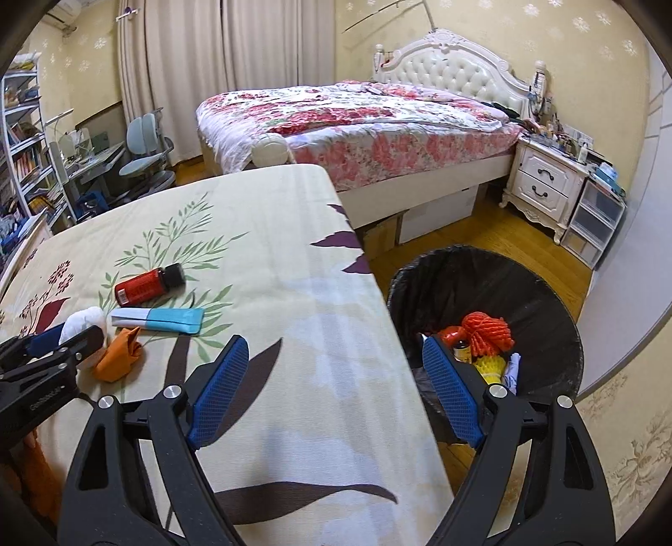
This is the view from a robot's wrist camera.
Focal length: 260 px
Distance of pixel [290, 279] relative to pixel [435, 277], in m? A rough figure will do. 0.23 meters
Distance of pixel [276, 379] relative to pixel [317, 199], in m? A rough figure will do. 0.23 meters
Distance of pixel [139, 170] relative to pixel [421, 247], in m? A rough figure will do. 2.24 meters
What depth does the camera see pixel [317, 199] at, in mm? 313 millimeters
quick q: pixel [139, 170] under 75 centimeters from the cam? No
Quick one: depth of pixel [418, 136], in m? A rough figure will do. 0.82 meters
